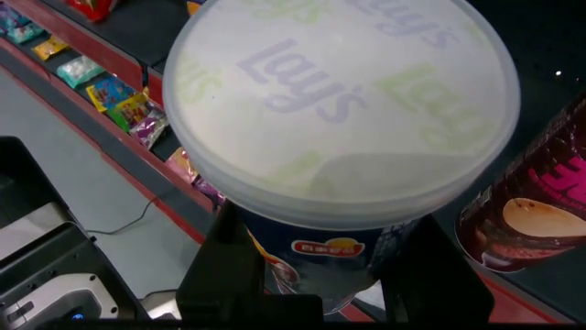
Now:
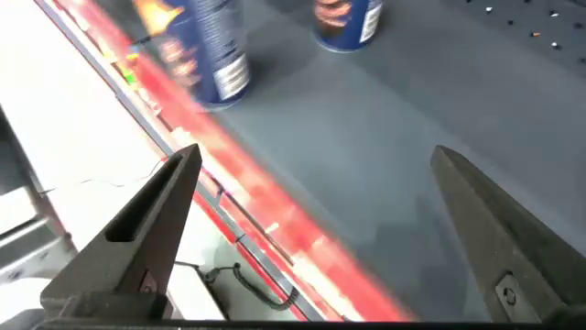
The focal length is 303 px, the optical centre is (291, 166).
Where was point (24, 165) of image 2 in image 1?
[48, 187]
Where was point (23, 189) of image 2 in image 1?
[51, 205]
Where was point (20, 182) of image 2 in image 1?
[48, 201]
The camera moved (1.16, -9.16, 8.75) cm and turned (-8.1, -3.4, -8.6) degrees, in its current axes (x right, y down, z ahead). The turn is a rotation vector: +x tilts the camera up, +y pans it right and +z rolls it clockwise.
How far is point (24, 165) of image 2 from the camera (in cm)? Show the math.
Match in image 1: (48, 187)
Lens distortion: small
Without the rotation = (48, 187) rotated by (8.1, 3.4, 8.6) degrees = (77, 110)
Disparity in y = 110 - 165 = -55 px
Pixels from centre = 110 - 166 = -56 px
Depth = (focal length * move down - pixels from centre * move ahead) / disparity = (303 * (-9.16) - (-56) * 8.75) / (-55) = (-2775.48 - (-490)) / (-55) = -2285.48 / (-55) = 41.6 cm
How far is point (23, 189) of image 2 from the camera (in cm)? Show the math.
Match in image 1: (51, 205)
Lens distortion: small
Without the rotation = (51, 205) rotated by (8.1, 3.4, 8.6) degrees = (79, 128)
Disparity in y = 128 - 189 = -61 px
Pixels from centre = 128 - 166 = -38 px
Depth = (focal length * move down - pixels from centre * move ahead) / disparity = (303 * (-9.16) - (-38) * 8.75) / (-61) = (-2775.48 - (-332.5)) / (-61) = -2442.98 / (-61) = 40.0 cm
